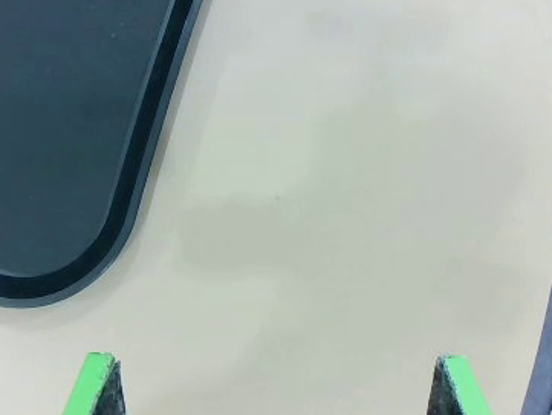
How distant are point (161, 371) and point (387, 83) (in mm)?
205

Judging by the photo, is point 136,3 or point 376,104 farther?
point 376,104

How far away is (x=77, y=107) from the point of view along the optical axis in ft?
0.881

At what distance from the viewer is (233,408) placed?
0.928ft

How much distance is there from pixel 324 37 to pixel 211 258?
0.140 metres

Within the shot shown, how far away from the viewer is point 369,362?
30.3 centimetres

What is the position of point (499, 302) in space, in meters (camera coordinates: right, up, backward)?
(0.140, -0.060, -0.326)

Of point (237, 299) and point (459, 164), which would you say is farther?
point (459, 164)

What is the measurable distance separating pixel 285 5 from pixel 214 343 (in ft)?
0.628

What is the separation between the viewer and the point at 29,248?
259 mm

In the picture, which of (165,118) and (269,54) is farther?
(269,54)

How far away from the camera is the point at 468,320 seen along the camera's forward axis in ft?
1.050

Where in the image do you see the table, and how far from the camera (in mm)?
[372, 205], 308 mm

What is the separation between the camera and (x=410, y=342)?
1.016 ft

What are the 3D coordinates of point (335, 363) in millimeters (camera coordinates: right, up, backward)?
(33, -87, -298)

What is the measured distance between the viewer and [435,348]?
0.314 metres

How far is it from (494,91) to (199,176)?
19.7cm

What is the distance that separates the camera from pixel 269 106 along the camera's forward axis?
0.297 meters
